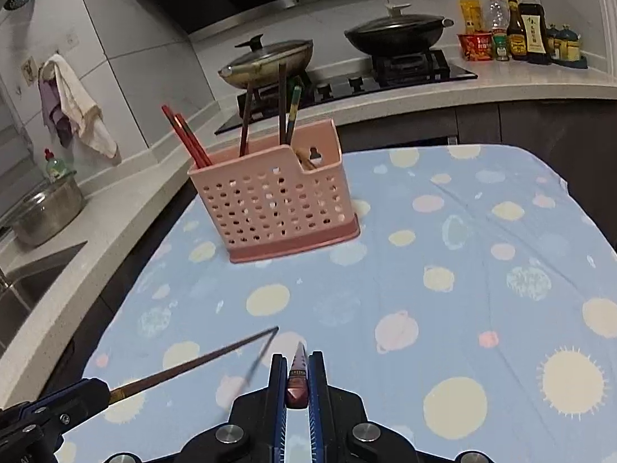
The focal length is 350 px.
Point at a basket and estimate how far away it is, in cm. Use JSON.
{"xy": [269, 207], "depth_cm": 42.0}
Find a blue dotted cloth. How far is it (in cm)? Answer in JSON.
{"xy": [482, 317], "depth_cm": 29.2}
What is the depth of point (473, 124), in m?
0.725
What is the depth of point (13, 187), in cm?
82.7
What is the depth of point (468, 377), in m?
0.253
